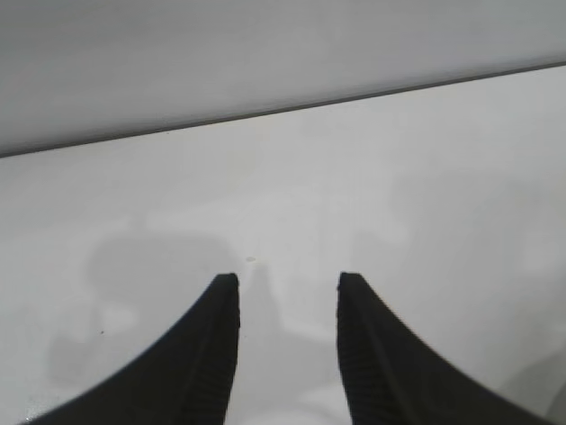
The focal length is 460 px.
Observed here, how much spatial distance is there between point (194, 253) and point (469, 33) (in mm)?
215

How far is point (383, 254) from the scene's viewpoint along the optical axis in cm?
29.3

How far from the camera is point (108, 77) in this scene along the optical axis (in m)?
0.248

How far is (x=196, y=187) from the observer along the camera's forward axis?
29.1 cm

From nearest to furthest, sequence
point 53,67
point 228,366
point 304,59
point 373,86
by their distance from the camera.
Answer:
1. point 228,366
2. point 53,67
3. point 304,59
4. point 373,86

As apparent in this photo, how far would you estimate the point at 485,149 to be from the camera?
317 mm

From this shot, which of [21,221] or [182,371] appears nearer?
[182,371]

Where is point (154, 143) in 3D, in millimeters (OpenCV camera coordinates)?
(-81, -44, 296)

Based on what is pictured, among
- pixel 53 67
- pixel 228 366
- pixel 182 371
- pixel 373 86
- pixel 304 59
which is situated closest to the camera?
pixel 182 371

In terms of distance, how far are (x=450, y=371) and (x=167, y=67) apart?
0.724ft

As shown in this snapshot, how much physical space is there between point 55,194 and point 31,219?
0.063ft

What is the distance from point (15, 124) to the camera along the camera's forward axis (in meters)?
0.272

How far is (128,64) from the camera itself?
0.241 m

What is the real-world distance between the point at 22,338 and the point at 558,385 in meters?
0.314

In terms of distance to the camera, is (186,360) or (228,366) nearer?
(186,360)

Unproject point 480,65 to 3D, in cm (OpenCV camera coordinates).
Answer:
(13.8, -10.3, 32.4)

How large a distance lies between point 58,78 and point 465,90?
0.850 ft

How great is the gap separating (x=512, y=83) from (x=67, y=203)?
0.310m

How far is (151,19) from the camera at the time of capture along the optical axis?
212mm

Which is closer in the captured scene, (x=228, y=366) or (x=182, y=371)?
(x=182, y=371)

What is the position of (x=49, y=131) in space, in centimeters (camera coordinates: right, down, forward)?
(-14.2, -5.0, 28.6)

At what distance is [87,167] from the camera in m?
0.288

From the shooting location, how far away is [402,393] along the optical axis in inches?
2.80
